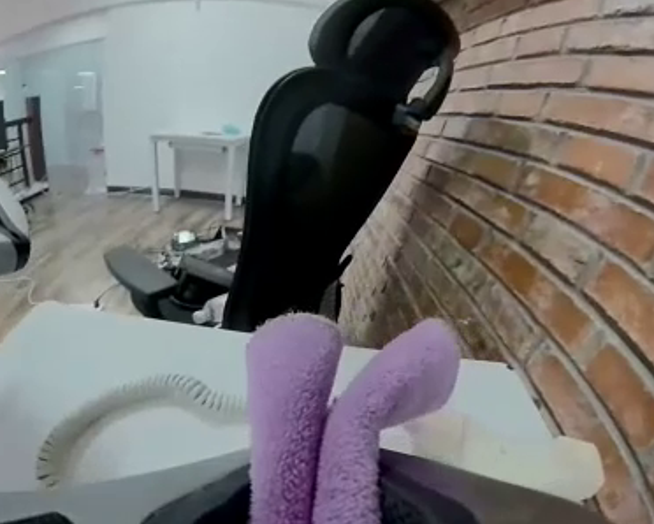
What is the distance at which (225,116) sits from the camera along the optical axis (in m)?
2.497

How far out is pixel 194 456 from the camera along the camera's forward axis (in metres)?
0.137

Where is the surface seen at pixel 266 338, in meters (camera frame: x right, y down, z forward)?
(-0.022, 0.028, 0.092)

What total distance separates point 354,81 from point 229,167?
2.342m

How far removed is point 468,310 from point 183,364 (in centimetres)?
42.6

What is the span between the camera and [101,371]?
0.561 ft

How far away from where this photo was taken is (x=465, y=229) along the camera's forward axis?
1.556ft

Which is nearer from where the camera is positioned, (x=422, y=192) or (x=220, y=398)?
(x=220, y=398)

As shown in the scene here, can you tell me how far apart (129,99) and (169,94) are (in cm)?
49.6

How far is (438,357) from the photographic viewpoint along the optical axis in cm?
9.2

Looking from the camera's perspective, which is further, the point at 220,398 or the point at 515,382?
the point at 515,382

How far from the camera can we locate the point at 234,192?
2603 millimetres

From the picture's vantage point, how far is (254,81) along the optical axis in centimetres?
236.9

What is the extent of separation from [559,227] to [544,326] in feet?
0.405

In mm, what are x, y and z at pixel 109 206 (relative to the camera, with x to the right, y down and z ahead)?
(-2342, -697, 2436)

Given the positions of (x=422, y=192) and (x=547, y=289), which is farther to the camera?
(x=422, y=192)

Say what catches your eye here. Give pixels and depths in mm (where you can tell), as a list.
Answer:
- purple cloth (315, 426)
- coiled cord (127, 400)
- white table (85, 349): 185 mm

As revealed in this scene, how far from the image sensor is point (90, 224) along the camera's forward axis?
6.664 ft
